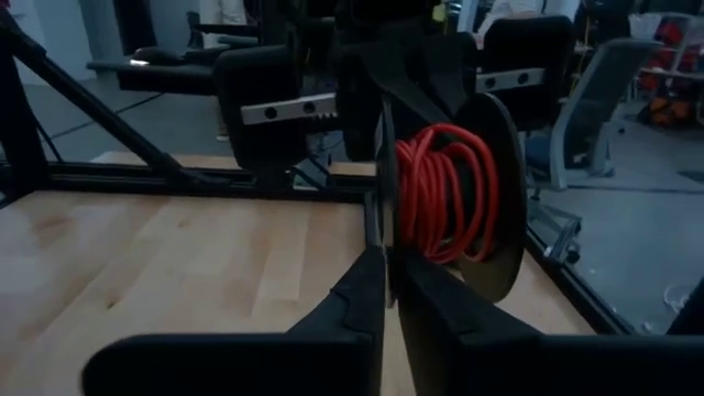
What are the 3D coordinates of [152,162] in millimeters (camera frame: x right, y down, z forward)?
(-304, -56, 534)

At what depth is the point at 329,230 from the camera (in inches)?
19.43

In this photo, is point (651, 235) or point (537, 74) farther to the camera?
point (651, 235)

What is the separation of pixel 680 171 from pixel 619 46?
8.620 ft

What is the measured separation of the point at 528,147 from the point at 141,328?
190.0cm

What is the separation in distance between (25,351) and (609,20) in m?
4.858

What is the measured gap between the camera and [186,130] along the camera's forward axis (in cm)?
325.0

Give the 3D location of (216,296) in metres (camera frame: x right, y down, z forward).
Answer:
(-0.141, 0.099, 0.362)

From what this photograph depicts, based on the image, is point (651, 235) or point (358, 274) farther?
point (651, 235)

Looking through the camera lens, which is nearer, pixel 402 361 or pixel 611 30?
pixel 402 361

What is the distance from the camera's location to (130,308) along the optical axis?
0.338 meters

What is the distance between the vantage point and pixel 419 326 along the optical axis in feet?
0.256

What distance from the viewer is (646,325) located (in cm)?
149.3

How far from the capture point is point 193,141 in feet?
9.852

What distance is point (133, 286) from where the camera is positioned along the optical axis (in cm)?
36.5

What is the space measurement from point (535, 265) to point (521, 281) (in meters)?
0.046

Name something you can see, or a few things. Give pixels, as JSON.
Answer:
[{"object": "thin red cord", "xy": [447, 198]}]

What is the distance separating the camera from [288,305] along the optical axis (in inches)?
14.12
